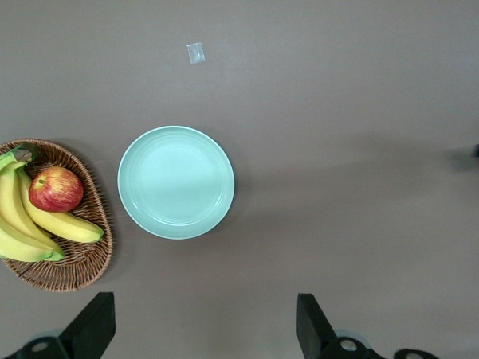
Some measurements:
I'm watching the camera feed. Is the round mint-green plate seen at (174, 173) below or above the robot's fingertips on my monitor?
above

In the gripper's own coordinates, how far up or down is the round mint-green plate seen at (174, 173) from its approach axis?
4.5 cm up

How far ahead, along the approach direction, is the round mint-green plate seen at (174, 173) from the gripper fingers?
38.3 cm

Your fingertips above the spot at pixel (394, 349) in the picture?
yes

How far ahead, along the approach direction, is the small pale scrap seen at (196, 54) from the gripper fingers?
36.0 cm

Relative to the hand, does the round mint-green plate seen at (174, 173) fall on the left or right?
left

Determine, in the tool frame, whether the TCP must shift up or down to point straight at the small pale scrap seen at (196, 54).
up

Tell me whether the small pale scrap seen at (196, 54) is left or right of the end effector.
left

